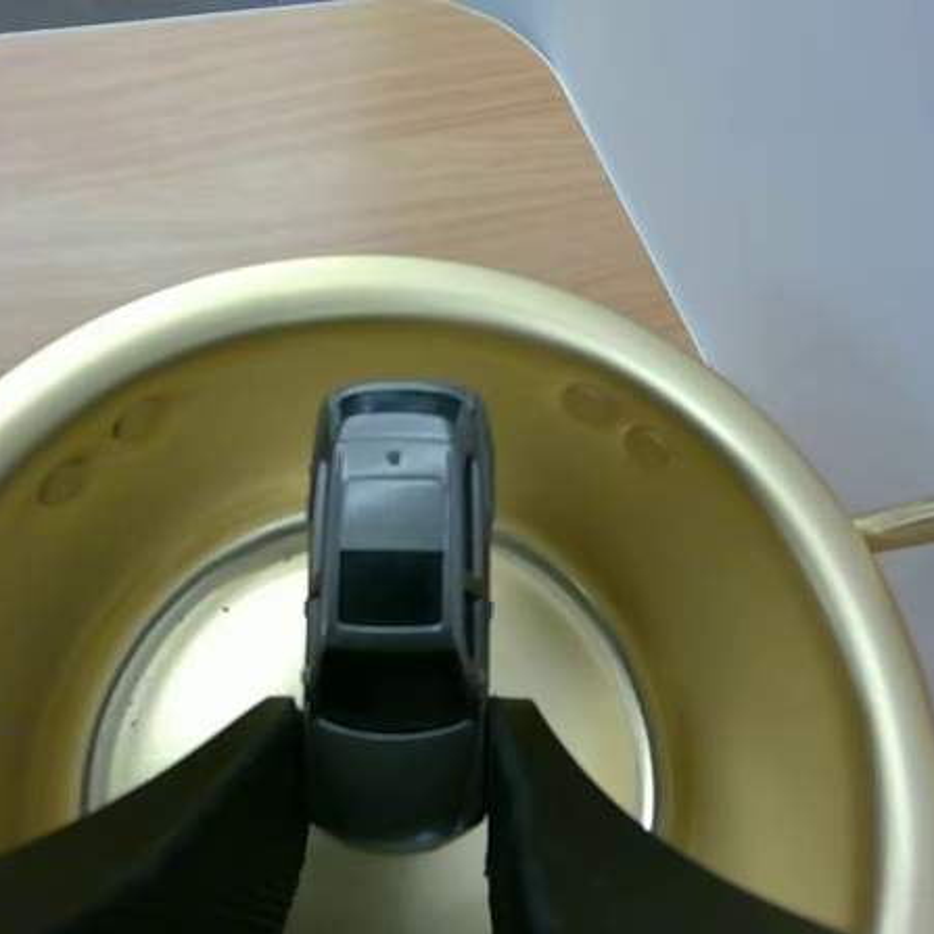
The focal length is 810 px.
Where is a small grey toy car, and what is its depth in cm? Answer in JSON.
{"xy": [398, 554], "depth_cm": 10.6}
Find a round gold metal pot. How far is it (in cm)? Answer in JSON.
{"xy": [767, 625], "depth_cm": 14.4}
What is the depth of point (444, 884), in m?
0.168
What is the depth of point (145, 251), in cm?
21.1
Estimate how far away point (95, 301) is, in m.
0.203
